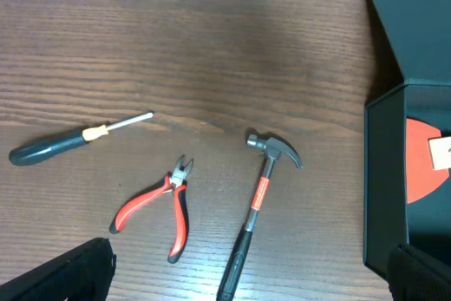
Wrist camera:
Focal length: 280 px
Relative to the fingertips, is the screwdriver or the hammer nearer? hammer
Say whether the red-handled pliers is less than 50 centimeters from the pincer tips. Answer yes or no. Yes
